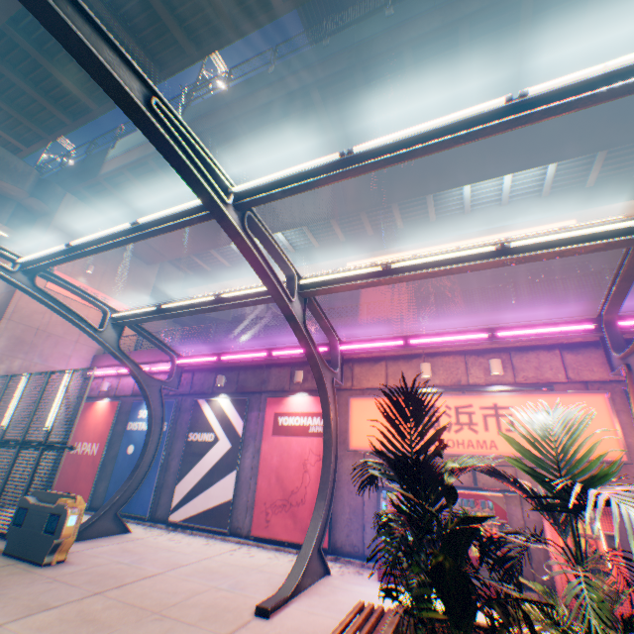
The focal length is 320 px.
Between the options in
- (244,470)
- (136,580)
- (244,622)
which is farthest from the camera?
(244,470)

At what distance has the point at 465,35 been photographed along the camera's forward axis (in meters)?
10.3

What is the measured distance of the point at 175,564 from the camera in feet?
25.5

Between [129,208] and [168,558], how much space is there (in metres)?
18.2

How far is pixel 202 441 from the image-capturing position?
12.2m

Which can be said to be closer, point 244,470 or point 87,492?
point 244,470

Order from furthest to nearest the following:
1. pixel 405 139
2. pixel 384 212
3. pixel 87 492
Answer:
pixel 384 212
pixel 87 492
pixel 405 139

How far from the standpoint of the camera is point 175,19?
10.6 metres

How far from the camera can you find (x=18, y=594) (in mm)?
5680

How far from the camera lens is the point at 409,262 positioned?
701cm

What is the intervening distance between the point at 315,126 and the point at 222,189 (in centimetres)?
974

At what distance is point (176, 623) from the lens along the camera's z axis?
5059 millimetres

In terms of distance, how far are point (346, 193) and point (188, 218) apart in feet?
32.5

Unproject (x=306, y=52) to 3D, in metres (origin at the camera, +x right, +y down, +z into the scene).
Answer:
(-0.43, -10.87, 13.01)

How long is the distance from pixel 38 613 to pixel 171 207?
58.4 ft

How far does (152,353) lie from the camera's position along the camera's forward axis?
15.7m

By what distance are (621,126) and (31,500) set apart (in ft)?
70.8

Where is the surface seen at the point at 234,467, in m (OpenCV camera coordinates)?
(-2.93, 5.32, 11.23)

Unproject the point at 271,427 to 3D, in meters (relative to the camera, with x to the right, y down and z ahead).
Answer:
(-1.60, 3.93, 11.27)

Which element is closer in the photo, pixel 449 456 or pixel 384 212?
pixel 449 456

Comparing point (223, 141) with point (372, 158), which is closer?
point (372, 158)

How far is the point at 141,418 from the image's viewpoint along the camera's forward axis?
45.8 ft

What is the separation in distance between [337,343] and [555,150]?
11292mm
